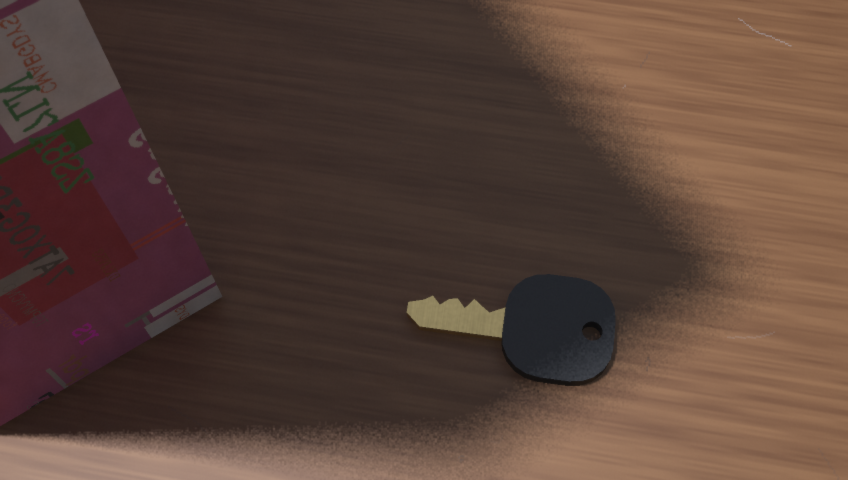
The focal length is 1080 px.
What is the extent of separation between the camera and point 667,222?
0.743 feet

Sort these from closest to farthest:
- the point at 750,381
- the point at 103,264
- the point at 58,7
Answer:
the point at 58,7 → the point at 103,264 → the point at 750,381

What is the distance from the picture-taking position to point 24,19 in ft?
0.43

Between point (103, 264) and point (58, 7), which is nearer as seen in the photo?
point (58, 7)

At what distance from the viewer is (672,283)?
0.724 ft

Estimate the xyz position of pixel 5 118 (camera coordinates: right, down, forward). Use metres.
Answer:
(-0.055, -0.016, 0.142)

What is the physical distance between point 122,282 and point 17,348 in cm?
2.1

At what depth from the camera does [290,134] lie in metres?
0.24

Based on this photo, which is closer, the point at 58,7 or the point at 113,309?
the point at 58,7

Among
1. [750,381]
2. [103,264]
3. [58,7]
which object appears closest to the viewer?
[58,7]

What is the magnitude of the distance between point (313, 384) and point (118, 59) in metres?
0.09

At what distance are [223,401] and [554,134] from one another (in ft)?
0.29

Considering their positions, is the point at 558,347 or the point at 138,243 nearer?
the point at 138,243

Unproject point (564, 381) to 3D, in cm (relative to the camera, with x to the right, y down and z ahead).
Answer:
(2.7, 2.7, 20.9)

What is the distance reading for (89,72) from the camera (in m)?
0.14

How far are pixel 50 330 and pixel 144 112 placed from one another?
66 millimetres

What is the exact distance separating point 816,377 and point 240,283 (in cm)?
11.6

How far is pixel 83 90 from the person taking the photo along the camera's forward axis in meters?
0.15

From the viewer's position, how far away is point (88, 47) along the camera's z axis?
14.0cm

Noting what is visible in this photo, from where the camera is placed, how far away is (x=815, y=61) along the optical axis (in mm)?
243

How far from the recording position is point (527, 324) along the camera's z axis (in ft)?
0.70

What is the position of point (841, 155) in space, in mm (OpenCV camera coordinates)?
(90, -18, 233)
